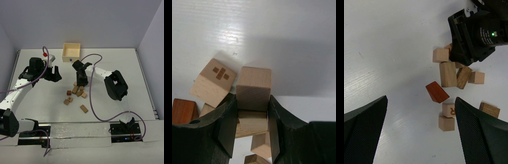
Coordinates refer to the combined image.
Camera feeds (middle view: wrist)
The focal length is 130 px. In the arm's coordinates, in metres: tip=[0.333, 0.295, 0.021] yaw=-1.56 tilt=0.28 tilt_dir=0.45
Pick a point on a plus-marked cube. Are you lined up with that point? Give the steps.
Plus-marked cube: pixel (213, 82)
Going straight down, the gripper lands at: (253, 98)
Offset right in the picture ≈ -0.031 m
Offset up in the picture ≈ 0.035 m
Picture right, in the arm's axes = (cos(yaw), sin(yaw)) = (cos(-1.56), sin(-1.56)) = (0.011, -1.000)
Picture up, in the arm's axes = (-sin(yaw), cos(yaw)) = (1.000, 0.011)
Move = offset right × picture right + offset up × picture up = -0.031 × (0.011, -1.000) + 0.035 × (1.000, 0.011) = (0.035, 0.031) m
Goal = tip + move = (0.333, 0.295) + (0.035, 0.031) = (0.368, 0.326) m
Distance to move = √(0.035² + 0.031²) = 0.047 m
Lined up (within 0.02 m)? 0.047 ≥ 0.02, so no
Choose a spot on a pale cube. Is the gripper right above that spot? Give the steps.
Pale cube: pixel (253, 85)
Going straight down, the gripper lands at: (253, 98)
Offset right in the picture ≈ 0.004 m
Offset up in the picture ≈ 0.033 m
Picture right, in the arm's axes = (cos(yaw), sin(yaw)) = (cos(-1.56), sin(-1.56)) = (0.011, -1.000)
Picture up, in the arm's axes = (-sin(yaw), cos(yaw)) = (1.000, 0.011)
Move = offset right × picture right + offset up × picture up = 0.004 × (0.011, -1.000) + 0.033 × (1.000, 0.011) = (0.033, -0.004) m
Goal = tip + move = (0.333, 0.295) + (0.033, -0.004) = (0.366, 0.291) m
Distance to move = √(0.033² + (-0.004)²) = 0.033 m
Lined up (within 0.02 m)? 0.033 ≥ 0.02, so no
